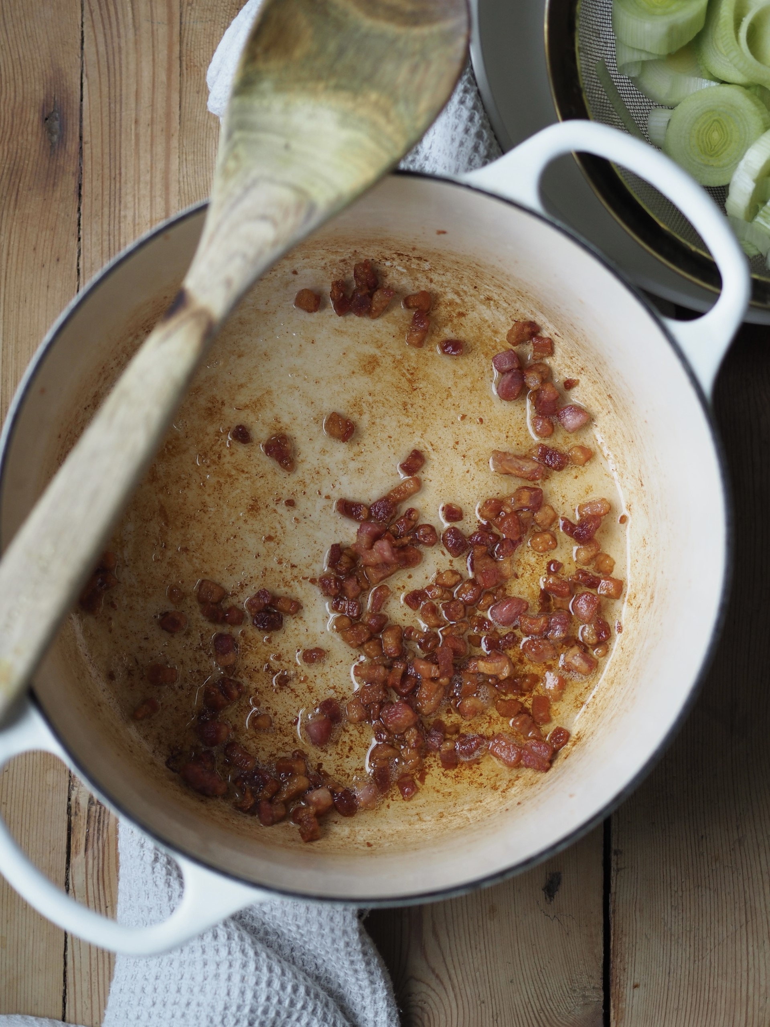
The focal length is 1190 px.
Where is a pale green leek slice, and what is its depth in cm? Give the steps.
Position in the image: (673, 77)
Edges: (637, 87), (708, 72)
Size in the image = √((708 - 637)² + (87 - 72)²) = 73 px
Real size ≈ 3.0 cm
Distance = focal length · real size / size in the image = 1190 · 3.0 / 73 = 48.9 cm
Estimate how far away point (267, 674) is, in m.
0.480
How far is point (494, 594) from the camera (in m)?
0.482
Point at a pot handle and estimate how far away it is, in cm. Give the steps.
Position in the image: (667, 182)
Edges: (538, 132), (743, 313)
Size in the image = √((743 - 538)² + (313 - 132)²) = 273 px
Real size ≈ 9.0 cm
Distance = focal length · real size / size in the image = 1190 · 9.0 / 273 = 39.2 cm
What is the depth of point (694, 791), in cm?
49.0
